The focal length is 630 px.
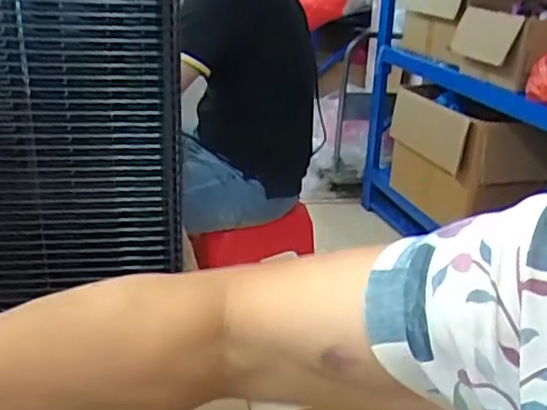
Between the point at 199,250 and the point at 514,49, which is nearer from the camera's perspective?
the point at 199,250

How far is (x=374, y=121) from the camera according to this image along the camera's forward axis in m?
2.231

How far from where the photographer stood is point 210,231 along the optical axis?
4.263ft

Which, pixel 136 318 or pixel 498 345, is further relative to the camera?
pixel 136 318

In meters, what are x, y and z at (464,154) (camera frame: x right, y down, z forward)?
(0.541, -0.143, 1.784)

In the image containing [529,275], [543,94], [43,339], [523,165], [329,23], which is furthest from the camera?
[329,23]

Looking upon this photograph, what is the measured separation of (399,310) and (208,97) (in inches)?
43.62

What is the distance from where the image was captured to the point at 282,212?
1.357 m

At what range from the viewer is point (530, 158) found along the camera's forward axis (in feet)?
5.301

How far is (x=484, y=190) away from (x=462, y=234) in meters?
1.572

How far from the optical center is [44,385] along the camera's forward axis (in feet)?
0.986

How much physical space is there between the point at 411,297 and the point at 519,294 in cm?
4.6

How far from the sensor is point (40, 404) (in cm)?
30.2

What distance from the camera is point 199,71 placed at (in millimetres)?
1182

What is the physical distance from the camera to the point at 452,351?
0.909ft

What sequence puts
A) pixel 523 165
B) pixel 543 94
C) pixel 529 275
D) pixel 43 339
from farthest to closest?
pixel 523 165
pixel 543 94
pixel 43 339
pixel 529 275

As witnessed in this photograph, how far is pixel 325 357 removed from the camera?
308mm

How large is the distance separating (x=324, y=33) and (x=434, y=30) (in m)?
0.938

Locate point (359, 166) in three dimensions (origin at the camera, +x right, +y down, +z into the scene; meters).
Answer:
(0.336, -0.149, 2.464)

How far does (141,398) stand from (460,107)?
1543 millimetres

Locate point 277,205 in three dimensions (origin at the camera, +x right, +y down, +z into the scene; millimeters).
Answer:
(8, 0, 1346)

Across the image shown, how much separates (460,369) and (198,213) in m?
0.999

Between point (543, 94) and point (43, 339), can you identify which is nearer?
point (43, 339)
